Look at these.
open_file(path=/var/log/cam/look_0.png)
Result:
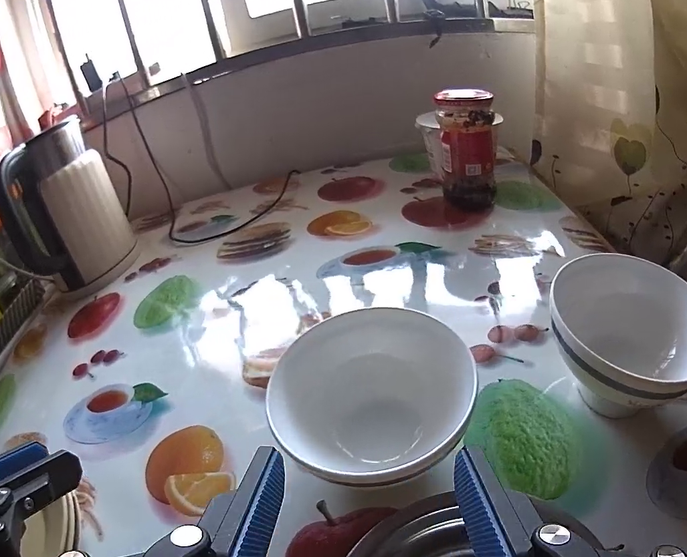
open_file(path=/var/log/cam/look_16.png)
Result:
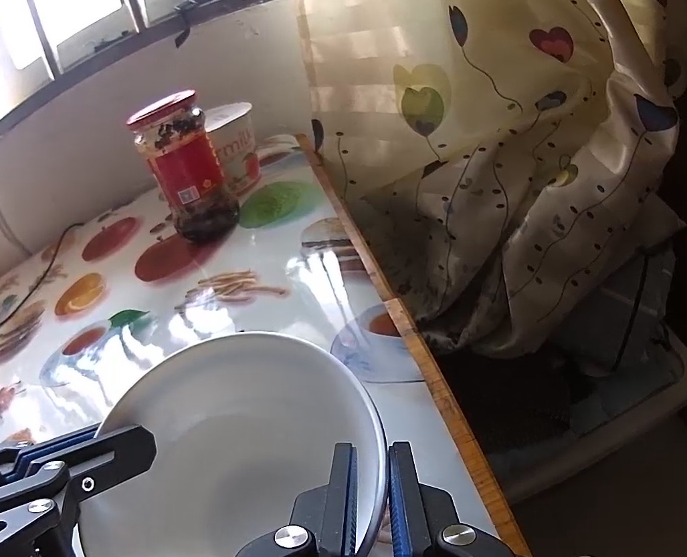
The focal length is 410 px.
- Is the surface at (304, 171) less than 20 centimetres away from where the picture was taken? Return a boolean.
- False
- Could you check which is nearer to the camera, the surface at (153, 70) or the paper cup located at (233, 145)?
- The paper cup located at (233, 145)
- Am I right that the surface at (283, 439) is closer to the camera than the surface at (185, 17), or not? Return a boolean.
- True
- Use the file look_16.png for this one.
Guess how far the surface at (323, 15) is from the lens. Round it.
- 38 centimetres
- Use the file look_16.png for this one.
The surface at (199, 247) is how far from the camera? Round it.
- 37 centimetres
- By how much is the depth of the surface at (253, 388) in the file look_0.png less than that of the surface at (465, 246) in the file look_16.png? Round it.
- 12 centimetres
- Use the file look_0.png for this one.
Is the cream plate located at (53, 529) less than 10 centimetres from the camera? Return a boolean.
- False
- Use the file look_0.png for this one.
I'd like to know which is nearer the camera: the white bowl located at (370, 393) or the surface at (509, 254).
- The white bowl located at (370, 393)
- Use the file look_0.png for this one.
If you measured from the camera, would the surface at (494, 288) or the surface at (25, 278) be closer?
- The surface at (494, 288)
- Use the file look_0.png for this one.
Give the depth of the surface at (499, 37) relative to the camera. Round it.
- 55 centimetres
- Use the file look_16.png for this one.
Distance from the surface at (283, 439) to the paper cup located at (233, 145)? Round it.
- 34 centimetres
